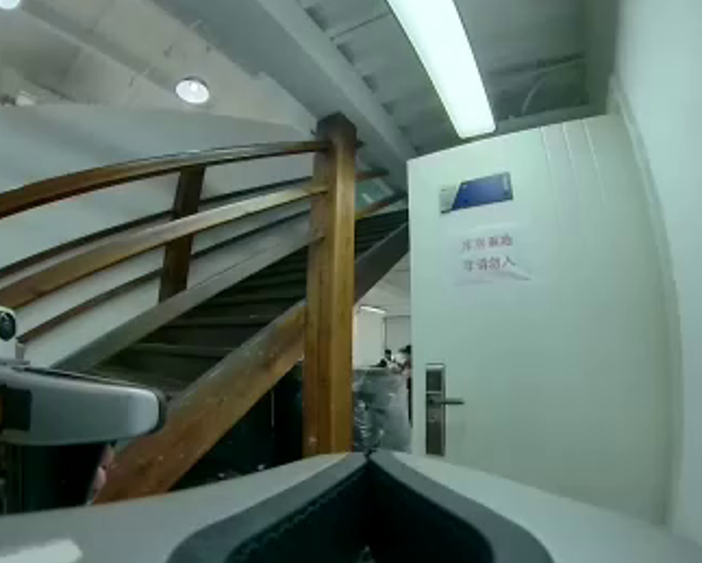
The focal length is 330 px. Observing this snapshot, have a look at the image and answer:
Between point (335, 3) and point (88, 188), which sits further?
point (335, 3)

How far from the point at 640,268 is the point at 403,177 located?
57.65 inches

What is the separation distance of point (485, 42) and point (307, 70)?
78.9 cm

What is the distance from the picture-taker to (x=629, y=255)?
830 millimetres

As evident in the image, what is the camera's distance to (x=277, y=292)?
1670mm

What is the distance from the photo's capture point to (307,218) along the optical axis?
3.122 meters

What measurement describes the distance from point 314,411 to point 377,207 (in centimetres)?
113.7

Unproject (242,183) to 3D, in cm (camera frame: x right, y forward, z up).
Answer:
(-85.9, 250.6, 77.4)

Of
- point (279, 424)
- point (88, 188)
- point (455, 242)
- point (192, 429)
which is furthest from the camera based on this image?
point (279, 424)

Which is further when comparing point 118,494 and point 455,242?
point 455,242

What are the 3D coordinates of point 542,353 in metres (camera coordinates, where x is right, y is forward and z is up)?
(0.617, 0.944, -0.228)

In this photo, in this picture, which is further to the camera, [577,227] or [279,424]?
[279,424]

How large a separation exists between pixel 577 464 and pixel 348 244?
47.60 inches

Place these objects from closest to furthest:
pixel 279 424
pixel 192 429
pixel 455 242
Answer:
pixel 192 429 → pixel 455 242 → pixel 279 424

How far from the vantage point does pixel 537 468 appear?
2.879ft

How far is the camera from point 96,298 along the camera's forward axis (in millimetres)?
1695

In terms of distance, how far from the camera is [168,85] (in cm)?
192.6

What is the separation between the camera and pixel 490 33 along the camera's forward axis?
116.8 cm

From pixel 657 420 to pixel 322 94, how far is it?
1779mm

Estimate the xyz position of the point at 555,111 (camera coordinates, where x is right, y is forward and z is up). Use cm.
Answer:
(102.7, 140.8, 88.5)

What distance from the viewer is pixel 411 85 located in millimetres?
1545

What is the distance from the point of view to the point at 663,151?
0.641 meters

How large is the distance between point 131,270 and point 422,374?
1.847m
